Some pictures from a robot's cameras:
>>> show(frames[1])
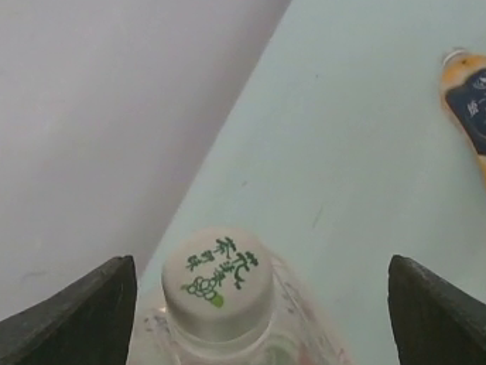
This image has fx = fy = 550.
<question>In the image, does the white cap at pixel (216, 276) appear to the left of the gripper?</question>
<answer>Yes</answer>
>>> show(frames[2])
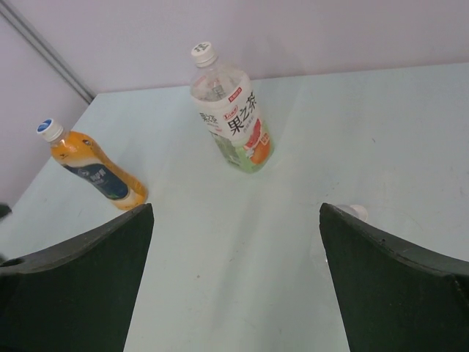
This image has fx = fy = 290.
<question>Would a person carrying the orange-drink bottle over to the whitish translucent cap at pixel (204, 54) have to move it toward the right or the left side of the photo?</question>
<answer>Right</answer>
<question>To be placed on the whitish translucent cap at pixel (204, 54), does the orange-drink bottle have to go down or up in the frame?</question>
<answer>Up</answer>
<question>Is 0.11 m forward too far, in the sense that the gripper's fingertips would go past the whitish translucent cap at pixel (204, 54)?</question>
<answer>No</answer>
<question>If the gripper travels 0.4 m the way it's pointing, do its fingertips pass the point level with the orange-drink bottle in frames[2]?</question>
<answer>Yes</answer>
